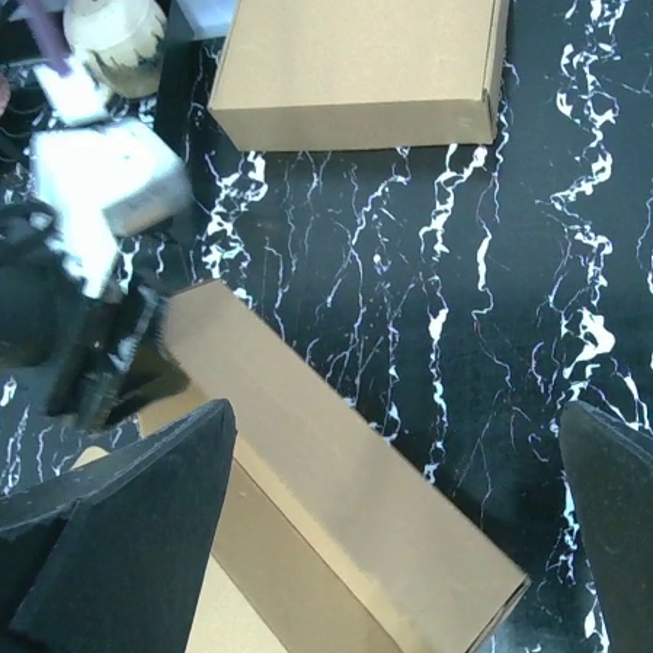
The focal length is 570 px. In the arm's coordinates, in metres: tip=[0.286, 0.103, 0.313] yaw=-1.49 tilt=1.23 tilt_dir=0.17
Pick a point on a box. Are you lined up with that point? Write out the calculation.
Box: pixel (342, 66)
Where the gripper would land if it went straight down: (499, 495)
Gap right in the picture: about -0.105 m
Gap up in the picture: about 0.363 m
Picture right, in the arm's axes = (cos(yaw), sin(yaw)) = (cos(-1.49), sin(-1.49)) = (0.081, -0.997)
Picture up, in the arm's axes = (-sin(yaw), cos(yaw)) = (0.997, 0.081)
Move = gap right * picture right + gap up * picture up = -0.105 * (0.081, -0.997) + 0.363 * (0.997, 0.081) = (0.353, 0.134) m
New position = tip + move = (0.286, 0.103) + (0.353, 0.134) = (0.639, 0.237) m
Length of the move = sqrt(0.353^2 + 0.134^2) = 0.378 m
Lined up (within 0.02 m)? 0.378 >= 0.02, so no
